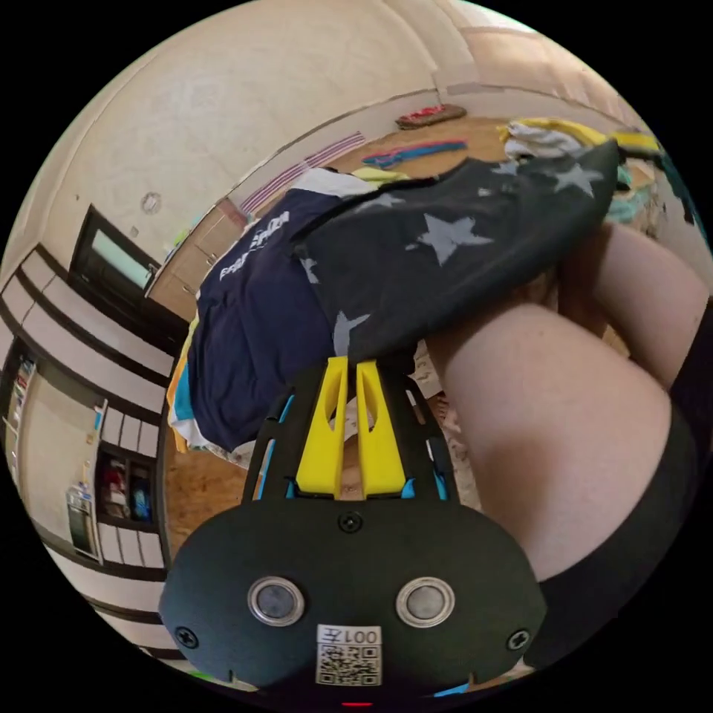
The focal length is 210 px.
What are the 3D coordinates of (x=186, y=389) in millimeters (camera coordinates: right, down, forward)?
(-355, 58, 339)

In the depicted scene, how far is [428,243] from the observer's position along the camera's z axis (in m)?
0.189

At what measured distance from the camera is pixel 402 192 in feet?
0.868

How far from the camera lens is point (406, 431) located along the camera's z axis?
79 mm

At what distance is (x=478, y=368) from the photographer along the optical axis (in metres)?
0.143

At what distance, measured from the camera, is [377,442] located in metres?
0.075

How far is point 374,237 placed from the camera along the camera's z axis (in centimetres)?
22.9

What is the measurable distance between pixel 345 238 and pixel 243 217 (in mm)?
1923

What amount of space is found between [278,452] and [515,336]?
0.162 metres

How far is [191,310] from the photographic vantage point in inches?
61.43

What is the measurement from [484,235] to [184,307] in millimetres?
2248

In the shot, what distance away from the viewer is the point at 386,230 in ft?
0.726

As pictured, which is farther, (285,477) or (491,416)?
(491,416)

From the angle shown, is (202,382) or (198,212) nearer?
(202,382)

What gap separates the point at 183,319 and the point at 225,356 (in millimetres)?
2093

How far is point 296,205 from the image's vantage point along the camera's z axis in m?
0.423

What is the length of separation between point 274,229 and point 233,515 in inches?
21.58

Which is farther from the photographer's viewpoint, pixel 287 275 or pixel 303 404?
pixel 287 275

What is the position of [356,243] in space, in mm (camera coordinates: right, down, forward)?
(-4, -149, 242)

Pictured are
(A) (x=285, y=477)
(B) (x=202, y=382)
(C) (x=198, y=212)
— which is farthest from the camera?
(C) (x=198, y=212)

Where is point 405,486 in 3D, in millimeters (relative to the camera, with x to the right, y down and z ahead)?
(16, 42, 62)

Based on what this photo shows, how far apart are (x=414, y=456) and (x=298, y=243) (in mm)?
355

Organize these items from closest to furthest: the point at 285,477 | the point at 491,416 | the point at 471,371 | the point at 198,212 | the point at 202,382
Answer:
the point at 285,477 < the point at 491,416 < the point at 471,371 < the point at 202,382 < the point at 198,212
